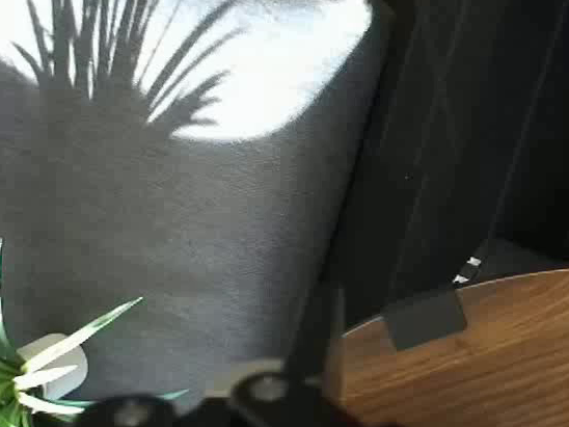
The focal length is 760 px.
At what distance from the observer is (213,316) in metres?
1.26

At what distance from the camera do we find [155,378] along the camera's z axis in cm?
128.9

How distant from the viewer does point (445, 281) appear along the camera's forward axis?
1.51 meters

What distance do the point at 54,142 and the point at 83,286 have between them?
9.49 inches

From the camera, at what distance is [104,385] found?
1.31m

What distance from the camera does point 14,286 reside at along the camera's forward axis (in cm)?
138.6

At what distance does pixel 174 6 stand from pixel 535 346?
0.93m

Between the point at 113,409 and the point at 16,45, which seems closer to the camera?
the point at 113,409

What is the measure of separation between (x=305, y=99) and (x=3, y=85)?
20.31 inches

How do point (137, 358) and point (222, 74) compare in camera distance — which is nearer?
point (222, 74)

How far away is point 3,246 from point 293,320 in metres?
0.51

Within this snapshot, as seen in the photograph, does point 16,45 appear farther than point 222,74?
Yes

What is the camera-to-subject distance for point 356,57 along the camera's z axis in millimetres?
1228

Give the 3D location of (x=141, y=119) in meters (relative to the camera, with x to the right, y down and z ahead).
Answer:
(-0.221, -0.148, 1.265)

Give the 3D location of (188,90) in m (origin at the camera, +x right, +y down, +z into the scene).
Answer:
(-0.145, -0.191, 1.234)

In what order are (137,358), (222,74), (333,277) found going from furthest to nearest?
(333,277)
(137,358)
(222,74)

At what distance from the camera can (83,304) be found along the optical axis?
133.5 centimetres

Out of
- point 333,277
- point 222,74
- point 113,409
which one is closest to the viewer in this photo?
point 113,409

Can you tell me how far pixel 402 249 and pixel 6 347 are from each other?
2.423 ft

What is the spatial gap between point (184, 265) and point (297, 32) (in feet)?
1.36

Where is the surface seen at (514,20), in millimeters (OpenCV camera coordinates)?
(436, -369, 1410)

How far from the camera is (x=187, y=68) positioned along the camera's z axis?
1.23 m

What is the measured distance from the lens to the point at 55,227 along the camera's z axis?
4.420 feet
